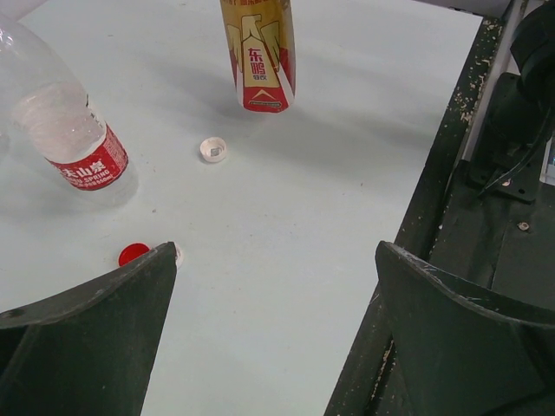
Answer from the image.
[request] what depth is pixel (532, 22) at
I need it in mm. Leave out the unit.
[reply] 317
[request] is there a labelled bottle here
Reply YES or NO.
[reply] YES
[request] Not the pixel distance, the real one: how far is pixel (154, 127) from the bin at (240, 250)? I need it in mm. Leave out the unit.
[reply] not in view
